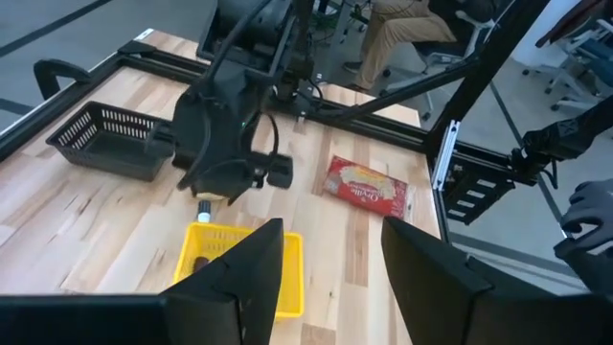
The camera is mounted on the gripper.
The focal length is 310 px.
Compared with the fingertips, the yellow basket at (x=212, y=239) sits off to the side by 14.5 cm to the left.
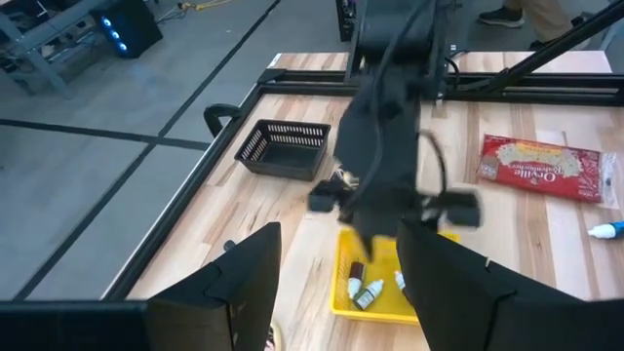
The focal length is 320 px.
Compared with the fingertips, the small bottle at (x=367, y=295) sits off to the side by 5.7 cm to the right.
